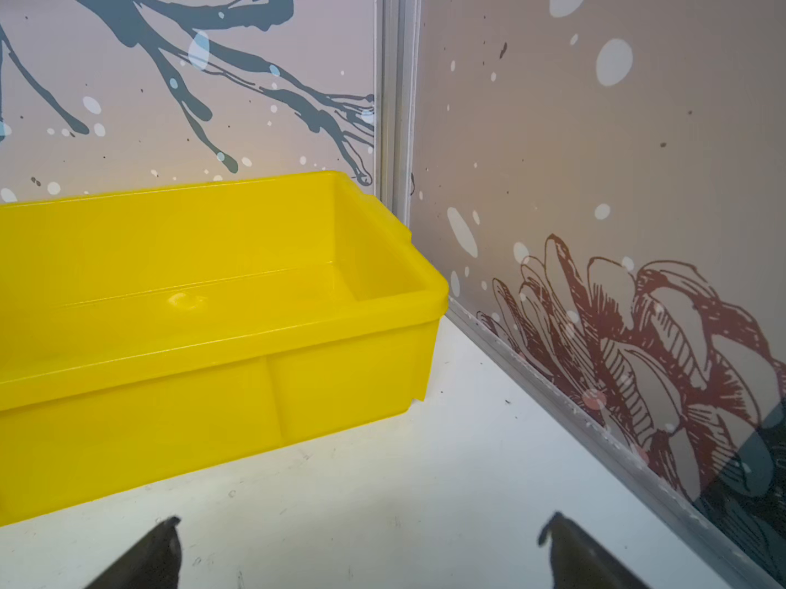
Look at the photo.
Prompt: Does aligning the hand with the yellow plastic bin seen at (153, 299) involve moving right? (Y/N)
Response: N

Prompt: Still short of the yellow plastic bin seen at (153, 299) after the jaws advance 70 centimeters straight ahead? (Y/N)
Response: N

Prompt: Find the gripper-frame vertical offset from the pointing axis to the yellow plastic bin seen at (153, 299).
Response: 5.6 centimeters down

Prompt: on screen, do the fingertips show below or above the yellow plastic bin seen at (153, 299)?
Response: below

